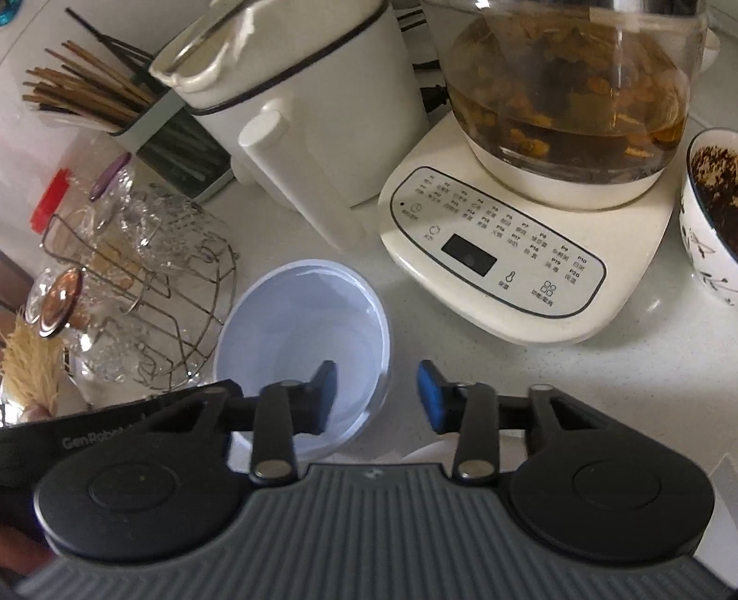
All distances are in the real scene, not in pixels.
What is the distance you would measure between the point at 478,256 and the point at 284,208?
0.20 m

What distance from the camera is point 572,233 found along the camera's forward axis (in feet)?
0.54

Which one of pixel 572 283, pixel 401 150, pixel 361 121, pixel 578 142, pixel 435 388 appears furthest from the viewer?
pixel 401 150

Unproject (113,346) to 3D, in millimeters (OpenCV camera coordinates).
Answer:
(-194, 37, 209)

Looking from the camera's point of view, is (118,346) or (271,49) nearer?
(271,49)

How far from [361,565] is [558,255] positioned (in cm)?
17.2

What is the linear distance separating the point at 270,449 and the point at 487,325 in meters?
0.13

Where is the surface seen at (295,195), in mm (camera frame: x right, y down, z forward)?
(-41, -57, 181)

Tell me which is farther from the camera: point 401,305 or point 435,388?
point 401,305

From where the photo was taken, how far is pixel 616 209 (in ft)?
0.51

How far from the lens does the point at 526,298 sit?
6.39 inches

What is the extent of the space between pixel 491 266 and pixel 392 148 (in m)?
0.12

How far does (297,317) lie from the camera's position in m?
0.23

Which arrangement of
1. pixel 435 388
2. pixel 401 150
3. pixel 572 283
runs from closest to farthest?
pixel 435 388 → pixel 572 283 → pixel 401 150

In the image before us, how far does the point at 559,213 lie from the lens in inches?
6.69

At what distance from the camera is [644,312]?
0.16 meters

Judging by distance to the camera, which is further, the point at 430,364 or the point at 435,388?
the point at 430,364

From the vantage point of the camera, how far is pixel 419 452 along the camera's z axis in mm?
141

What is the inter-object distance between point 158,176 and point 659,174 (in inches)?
17.76

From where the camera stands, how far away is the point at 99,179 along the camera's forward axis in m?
0.24

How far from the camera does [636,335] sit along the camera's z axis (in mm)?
160

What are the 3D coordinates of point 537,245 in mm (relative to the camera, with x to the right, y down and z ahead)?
(90, -29, 169)

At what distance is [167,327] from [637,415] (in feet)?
1.19
